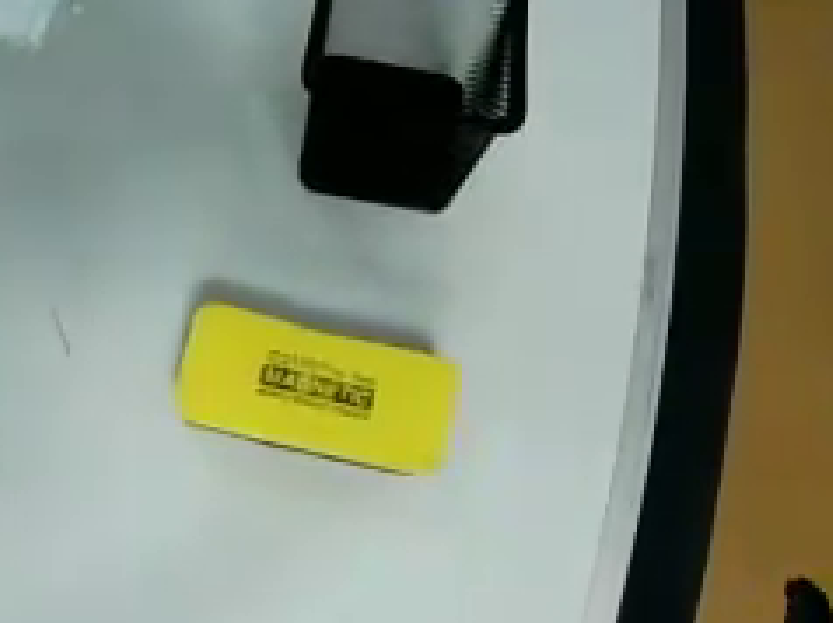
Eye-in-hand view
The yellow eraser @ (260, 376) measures 4.7 centimetres across.
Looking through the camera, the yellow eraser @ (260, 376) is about 28.5 centimetres away.
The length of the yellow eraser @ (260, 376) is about 10.8 centimetres.
